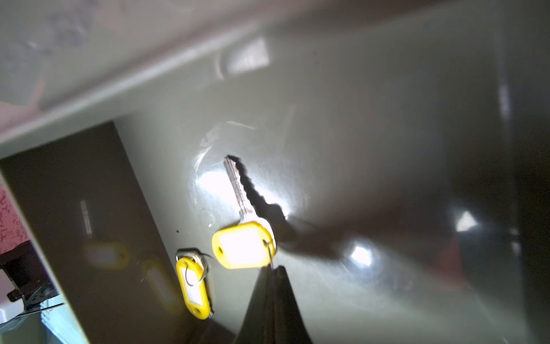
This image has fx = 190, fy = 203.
**How much is the width of the yellow tag at (239, 246)?**
0.024m

